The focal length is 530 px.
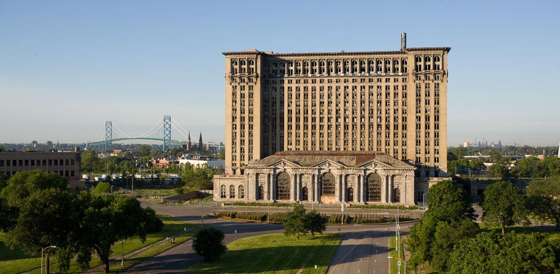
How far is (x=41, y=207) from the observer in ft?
261

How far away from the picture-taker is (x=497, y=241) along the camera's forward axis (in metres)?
62.1

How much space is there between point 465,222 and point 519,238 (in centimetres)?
1841

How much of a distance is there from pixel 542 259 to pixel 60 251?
210 ft

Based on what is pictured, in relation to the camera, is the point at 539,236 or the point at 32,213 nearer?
the point at 539,236

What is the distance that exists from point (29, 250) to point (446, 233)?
61340mm

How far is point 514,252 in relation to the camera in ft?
194

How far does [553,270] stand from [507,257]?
564 cm

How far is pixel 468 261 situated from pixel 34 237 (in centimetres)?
6058

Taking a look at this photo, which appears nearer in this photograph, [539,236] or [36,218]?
[539,236]

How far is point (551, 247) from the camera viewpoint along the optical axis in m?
60.5

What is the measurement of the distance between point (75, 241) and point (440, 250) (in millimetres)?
53548

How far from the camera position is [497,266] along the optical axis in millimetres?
57844

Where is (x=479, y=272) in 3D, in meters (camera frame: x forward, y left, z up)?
(58.12, -21.80, -14.83)

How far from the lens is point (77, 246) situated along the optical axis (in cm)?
7925

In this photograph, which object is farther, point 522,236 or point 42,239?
point 42,239

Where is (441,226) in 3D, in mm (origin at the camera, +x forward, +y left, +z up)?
(79562, -24139, -13473)

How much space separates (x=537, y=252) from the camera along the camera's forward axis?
195ft

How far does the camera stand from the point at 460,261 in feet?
203

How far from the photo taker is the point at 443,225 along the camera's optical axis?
79875 millimetres

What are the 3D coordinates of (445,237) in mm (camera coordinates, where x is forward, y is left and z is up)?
(75625, -23519, -14366)
